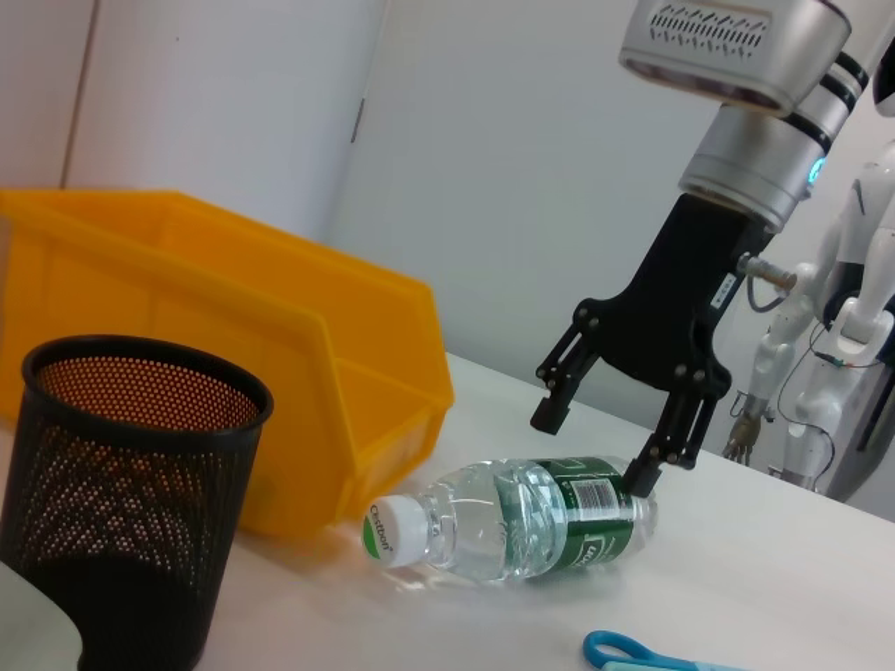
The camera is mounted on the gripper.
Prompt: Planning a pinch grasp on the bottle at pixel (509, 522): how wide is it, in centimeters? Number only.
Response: 6.1

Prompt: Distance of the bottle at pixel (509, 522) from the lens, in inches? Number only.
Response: 16.4

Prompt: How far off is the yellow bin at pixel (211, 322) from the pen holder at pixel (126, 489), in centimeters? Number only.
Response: 13.0

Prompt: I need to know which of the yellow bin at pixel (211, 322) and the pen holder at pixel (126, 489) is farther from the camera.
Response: yellow bin

